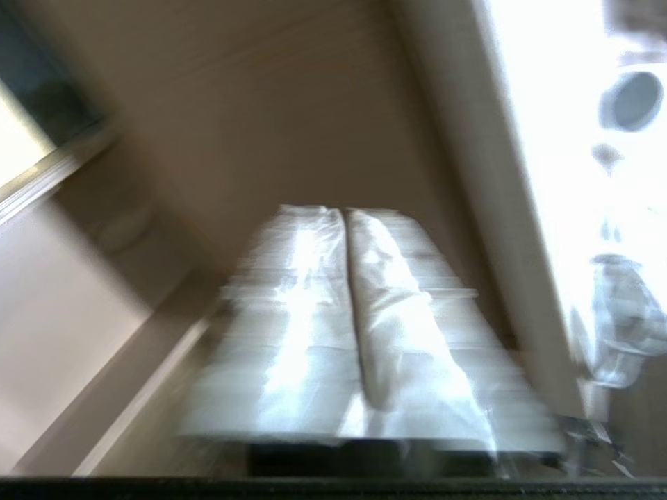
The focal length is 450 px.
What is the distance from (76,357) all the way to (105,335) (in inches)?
1.78

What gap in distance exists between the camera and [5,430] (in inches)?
19.86

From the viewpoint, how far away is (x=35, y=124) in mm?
551

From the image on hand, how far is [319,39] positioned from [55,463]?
54.6 cm

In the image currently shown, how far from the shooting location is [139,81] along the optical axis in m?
0.387

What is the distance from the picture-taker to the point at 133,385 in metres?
0.553

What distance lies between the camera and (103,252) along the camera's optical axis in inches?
23.33

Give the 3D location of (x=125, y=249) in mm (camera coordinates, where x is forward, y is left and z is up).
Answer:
(617, 297, 0)

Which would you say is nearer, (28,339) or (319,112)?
(319,112)

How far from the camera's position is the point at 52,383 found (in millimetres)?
544

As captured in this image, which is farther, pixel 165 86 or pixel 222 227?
pixel 222 227

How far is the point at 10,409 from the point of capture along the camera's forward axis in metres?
0.508

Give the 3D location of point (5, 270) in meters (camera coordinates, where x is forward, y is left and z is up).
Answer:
(0.503, 0.390, -0.024)

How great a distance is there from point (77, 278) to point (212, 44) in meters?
0.398

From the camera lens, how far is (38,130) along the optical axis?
554 millimetres

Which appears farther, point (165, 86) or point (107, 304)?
point (107, 304)

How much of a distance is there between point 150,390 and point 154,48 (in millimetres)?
396

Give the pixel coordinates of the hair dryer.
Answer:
(640, 209)
